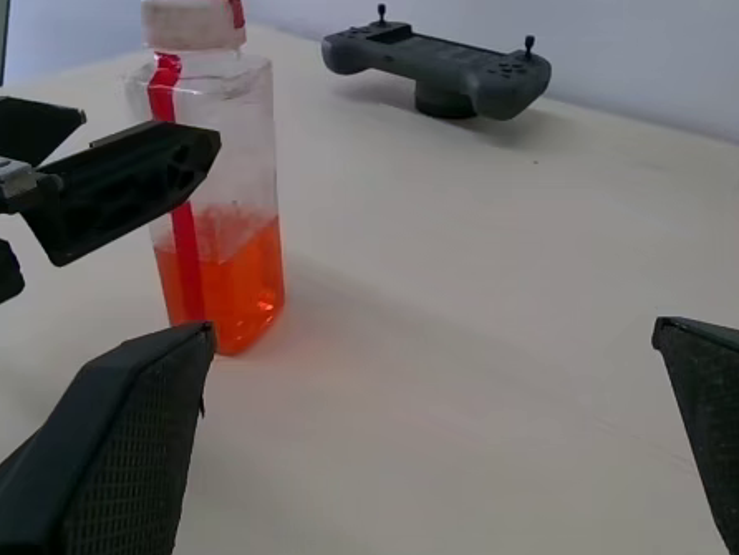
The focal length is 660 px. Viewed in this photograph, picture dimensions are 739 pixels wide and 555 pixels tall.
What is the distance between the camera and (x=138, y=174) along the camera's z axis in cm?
19.5

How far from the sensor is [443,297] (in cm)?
35.7

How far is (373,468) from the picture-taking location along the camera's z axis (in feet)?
0.846

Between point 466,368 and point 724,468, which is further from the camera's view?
point 466,368

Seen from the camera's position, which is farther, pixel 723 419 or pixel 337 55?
pixel 337 55

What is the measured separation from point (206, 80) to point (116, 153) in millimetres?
65

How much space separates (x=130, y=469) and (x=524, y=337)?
11.00 inches

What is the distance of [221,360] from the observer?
0.309 metres

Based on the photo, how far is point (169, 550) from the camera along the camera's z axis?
0.263 feet

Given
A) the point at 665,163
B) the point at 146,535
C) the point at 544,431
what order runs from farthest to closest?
the point at 665,163
the point at 544,431
the point at 146,535

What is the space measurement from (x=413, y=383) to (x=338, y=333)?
5.0 centimetres

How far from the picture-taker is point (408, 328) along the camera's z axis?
1.090 feet

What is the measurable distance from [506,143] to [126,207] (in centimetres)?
41.1

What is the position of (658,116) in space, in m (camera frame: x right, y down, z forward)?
(0.265, -0.147, 0.595)

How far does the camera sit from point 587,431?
0.275 metres

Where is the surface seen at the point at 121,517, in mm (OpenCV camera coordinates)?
(-26, 25, 67)

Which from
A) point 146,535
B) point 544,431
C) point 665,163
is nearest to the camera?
point 146,535

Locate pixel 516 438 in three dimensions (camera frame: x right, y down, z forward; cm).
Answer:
(6.1, 6.7, 27.2)

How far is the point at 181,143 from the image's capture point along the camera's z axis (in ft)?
0.667

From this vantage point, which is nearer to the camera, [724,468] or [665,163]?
[724,468]

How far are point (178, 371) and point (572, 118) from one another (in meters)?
0.579

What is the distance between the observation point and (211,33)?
23.9 centimetres

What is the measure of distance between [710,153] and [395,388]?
398 millimetres
